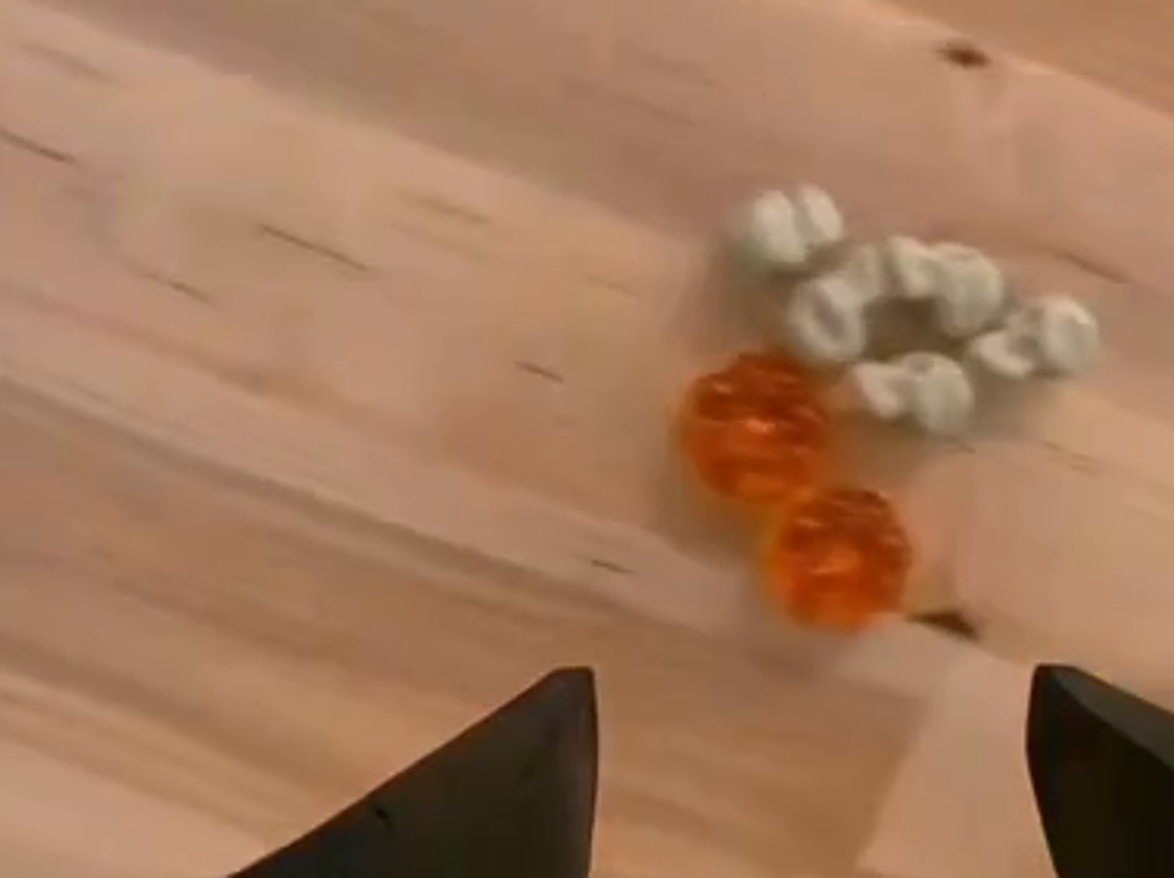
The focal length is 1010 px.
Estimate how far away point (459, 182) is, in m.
0.149
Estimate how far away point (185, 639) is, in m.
0.163
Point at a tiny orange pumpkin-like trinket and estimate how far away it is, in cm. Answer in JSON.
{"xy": [833, 549], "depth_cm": 15.6}
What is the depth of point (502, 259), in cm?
15.2
